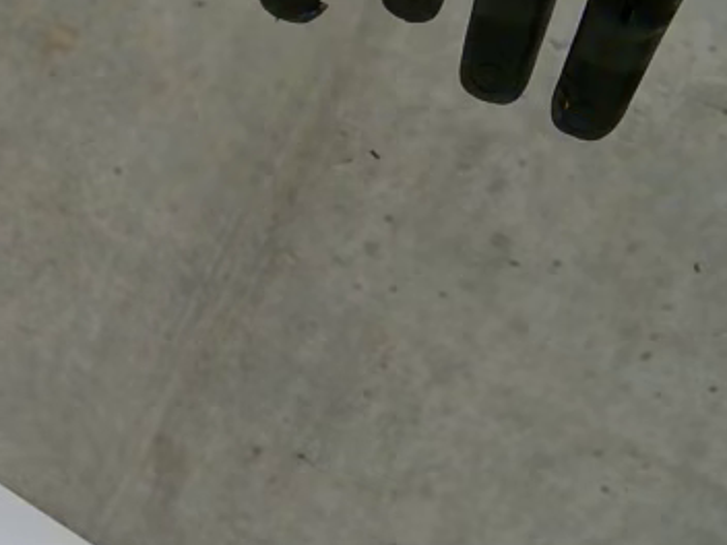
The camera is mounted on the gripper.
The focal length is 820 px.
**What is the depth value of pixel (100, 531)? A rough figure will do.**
70 cm

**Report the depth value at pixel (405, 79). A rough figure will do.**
69 cm

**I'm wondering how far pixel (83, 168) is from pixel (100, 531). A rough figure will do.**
33 cm

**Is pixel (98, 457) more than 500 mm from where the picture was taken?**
Yes

